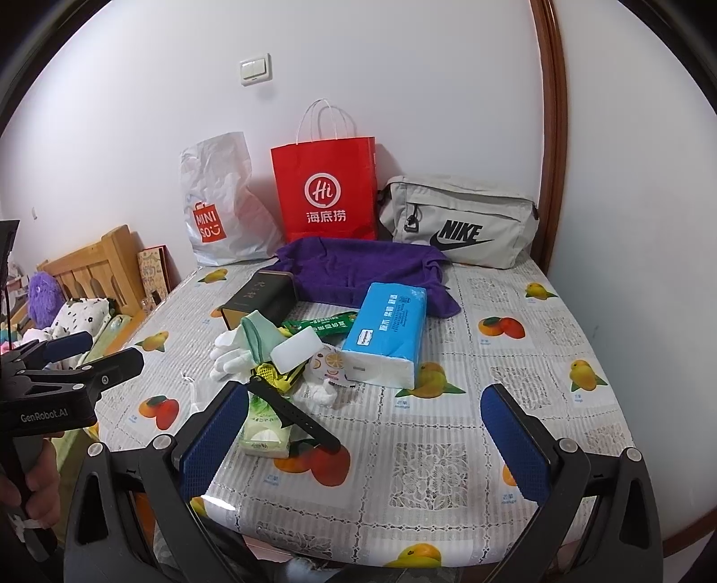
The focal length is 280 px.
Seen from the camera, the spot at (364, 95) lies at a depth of 55 centimetres.
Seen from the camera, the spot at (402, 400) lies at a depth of 32 centimetres.
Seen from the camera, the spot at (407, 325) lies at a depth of 34 centimetres.
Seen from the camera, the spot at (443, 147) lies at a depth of 61 centimetres.
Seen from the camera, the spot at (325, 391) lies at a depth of 31 centimetres.
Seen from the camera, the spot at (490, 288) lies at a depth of 51 centimetres.
